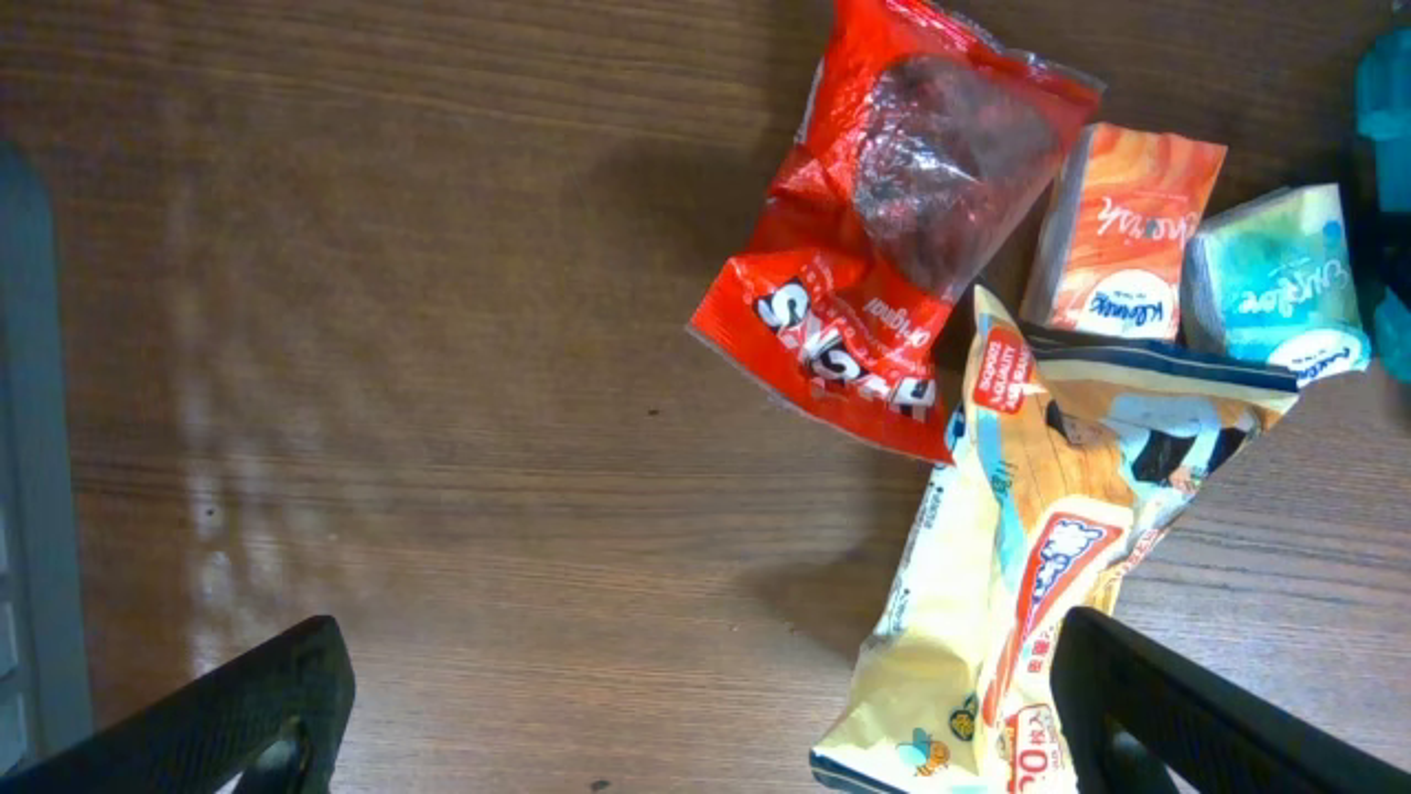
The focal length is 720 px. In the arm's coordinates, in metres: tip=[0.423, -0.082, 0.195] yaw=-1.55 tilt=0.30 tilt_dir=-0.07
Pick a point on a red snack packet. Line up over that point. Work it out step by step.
Red snack packet: pixel (942, 122)
Going straight down, the gripper lands at: (692, 403)
Gap right in the picture ≈ 0.083 m
Gap up in the picture ≈ 0.103 m
Picture right, in the arm's axes = (cos(yaw), sin(yaw)) = (cos(-1.55), sin(-1.55)) = (0.021, -1.000)
Picture up, in the arm's axes = (-sin(yaw), cos(yaw)) = (1.000, 0.021)
Move = gap right * picture right + gap up * picture up = 0.083 * (0.021, -1.000) + 0.103 * (1.000, 0.021) = (0.105, -0.081) m
New position = tip + move = (0.423, -0.082) + (0.105, -0.081) = (0.528, -0.163) m
Length of the move = sqrt(0.105^2 + (-0.081)^2) = 0.133 m
Lined up before the move (within 0.02 m)? 0.133 >= 0.02, so no
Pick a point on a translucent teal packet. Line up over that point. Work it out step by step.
Translucent teal packet: pixel (1271, 294)
Going straight down, the gripper lands at: (692, 403)
Gap right in the picture ≈ 0.217 m
Gap up in the picture ≈ 0.047 m
Picture right, in the arm's axes = (cos(yaw), sin(yaw)) = (cos(-1.55), sin(-1.55)) = (0.021, -1.000)
Picture up, in the arm's axes = (-sin(yaw), cos(yaw)) = (1.000, 0.021)
Move = gap right * picture right + gap up * picture up = 0.217 * (0.021, -1.000) + 0.047 * (1.000, 0.021) = (0.052, -0.216) m
New position = tip + move = (0.423, -0.082) + (0.052, -0.216) = (0.475, -0.298) m
Length of the move = sqrt(0.052^2 + (-0.216)^2) = 0.222 m
Lined up before the move (within 0.02 m)? 0.222 >= 0.02, so no
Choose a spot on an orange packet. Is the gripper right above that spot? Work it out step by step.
Orange packet: pixel (1134, 186)
Going straight down, the gripper lands at: (692, 403)
Gap right in the picture ≈ 0.157 m
Gap up in the picture ≈ 0.085 m
Picture right, in the arm's axes = (cos(yaw), sin(yaw)) = (cos(-1.55), sin(-1.55)) = (0.021, -1.000)
Picture up, in the arm's axes = (-sin(yaw), cos(yaw)) = (1.000, 0.021)
Move = gap right * picture right + gap up * picture up = 0.157 * (0.021, -1.000) + 0.085 * (1.000, 0.021) = (0.088, -0.155) m
New position = tip + move = (0.423, -0.082) + (0.088, -0.155) = (0.511, -0.237) m
Length of the move = sqrt(0.088^2 + (-0.155)^2) = 0.178 m
Lined up (within 0.02 m)? 0.178 >= 0.02, so no
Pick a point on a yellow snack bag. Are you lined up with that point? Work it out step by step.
Yellow snack bag: pixel (1099, 422)
Going straight down, the gripper lands at: (692, 403)
Gap right in the picture ≈ 0.137 m
Gap up in the picture ≈ 0.004 m
Picture right, in the arm's axes = (cos(yaw), sin(yaw)) = (cos(-1.55), sin(-1.55)) = (0.021, -1.000)
Picture up, in the arm's axes = (-sin(yaw), cos(yaw)) = (1.000, 0.021)
Move = gap right * picture right + gap up * picture up = 0.137 * (0.021, -1.000) + 0.004 * (1.000, 0.021) = (0.007, -0.137) m
New position = tip + move = (0.423, -0.082) + (0.007, -0.137) = (0.430, -0.219) m
Length of the move = sqrt(0.007^2 + (-0.137)^2) = 0.137 m
Lined up (within 0.02 m)? 0.137 >= 0.02, so no
